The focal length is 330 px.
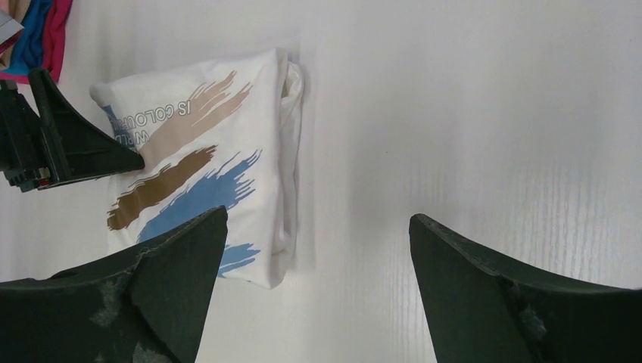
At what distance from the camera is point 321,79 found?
0.293 metres

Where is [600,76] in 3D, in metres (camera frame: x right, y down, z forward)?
(0.182, -0.069, 0.212)

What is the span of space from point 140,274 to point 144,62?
1.284 ft

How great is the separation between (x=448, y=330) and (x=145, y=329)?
0.088m

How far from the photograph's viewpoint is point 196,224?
121mm

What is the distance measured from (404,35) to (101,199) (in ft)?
1.322

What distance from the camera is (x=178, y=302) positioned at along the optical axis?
10.1 cm

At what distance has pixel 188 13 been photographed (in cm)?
36.4

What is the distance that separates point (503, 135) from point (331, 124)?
13.4cm

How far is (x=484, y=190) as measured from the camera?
23.7 cm

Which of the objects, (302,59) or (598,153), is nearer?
(598,153)

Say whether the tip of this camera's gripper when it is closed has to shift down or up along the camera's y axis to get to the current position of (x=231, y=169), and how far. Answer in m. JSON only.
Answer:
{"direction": "up", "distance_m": 0.029}

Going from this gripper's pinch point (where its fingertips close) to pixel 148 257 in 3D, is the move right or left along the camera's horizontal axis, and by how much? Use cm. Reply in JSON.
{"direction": "left", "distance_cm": 4.4}

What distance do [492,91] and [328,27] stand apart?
0.149 metres

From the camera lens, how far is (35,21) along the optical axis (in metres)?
0.438

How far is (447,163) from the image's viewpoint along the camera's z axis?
24.8 centimetres

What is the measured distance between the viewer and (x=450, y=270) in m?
0.103

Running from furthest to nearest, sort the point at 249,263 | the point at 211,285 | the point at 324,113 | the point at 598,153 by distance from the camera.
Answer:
1. the point at 324,113
2. the point at 249,263
3. the point at 598,153
4. the point at 211,285

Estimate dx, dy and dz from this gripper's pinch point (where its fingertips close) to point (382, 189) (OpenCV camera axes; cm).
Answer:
(5.2, -1.1, 11.7)

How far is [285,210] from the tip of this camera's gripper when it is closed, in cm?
14.9

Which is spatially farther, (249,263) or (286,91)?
(286,91)

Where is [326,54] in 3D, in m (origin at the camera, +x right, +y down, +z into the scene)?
(0.003, -0.115, 0.292)

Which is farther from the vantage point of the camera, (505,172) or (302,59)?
(302,59)

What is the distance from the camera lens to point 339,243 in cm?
28.0

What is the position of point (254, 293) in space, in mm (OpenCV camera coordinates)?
(-65, 106, 313)

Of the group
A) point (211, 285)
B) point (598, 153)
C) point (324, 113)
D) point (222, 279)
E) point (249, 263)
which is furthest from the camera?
point (222, 279)
